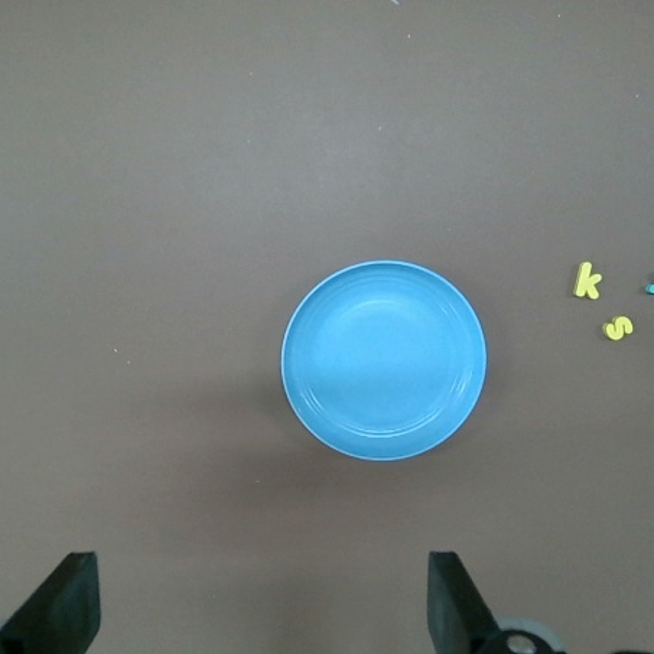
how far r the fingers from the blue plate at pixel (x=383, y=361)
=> 41 cm
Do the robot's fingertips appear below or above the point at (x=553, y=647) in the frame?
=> above
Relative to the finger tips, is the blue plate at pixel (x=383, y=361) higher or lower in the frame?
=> higher
